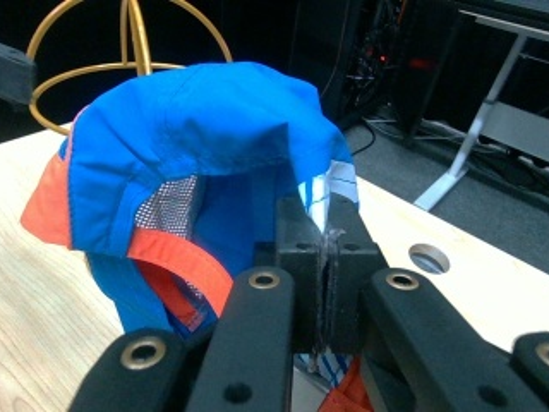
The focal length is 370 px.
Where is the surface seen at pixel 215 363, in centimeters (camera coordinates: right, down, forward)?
(-0.8, 2.1, 5.1)

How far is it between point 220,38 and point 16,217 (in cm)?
31.8

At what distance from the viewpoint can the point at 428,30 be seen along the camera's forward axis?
163.5 cm

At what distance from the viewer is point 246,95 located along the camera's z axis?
101 mm

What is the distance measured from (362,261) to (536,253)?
5.444 feet

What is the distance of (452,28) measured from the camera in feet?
4.579

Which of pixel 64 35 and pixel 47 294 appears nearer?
pixel 47 294

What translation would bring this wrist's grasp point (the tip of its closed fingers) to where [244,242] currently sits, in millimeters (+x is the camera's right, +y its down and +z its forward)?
(-20, 7, 28)

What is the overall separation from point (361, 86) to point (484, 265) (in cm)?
154.9

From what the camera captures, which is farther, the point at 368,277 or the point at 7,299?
the point at 7,299

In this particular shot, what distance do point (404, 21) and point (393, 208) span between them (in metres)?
1.666

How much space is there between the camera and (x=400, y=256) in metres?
0.449

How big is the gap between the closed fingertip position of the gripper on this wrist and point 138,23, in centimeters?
19.9

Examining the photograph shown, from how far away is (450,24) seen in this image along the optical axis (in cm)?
143.7

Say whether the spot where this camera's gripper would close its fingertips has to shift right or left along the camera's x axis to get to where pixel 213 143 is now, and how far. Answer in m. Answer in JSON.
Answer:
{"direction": "left", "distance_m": 0.025}

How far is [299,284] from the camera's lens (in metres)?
0.080

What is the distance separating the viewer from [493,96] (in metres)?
1.451

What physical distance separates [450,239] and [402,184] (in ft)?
3.999

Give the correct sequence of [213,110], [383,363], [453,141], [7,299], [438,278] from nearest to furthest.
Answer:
[383,363] < [213,110] < [7,299] < [438,278] < [453,141]

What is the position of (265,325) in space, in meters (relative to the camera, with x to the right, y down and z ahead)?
(-0.001, 0.019, 0.059)

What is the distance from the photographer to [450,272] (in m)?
0.439

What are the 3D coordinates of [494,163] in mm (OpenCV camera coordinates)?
(1102, -210, 1855)

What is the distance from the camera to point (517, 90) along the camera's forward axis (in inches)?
62.26

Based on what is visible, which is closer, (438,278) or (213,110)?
(213,110)

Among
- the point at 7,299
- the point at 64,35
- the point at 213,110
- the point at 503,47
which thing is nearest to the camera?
the point at 213,110

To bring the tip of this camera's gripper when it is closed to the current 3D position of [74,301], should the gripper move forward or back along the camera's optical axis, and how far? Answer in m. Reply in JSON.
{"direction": "forward", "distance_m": 0.239}

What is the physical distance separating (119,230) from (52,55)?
4.217 ft
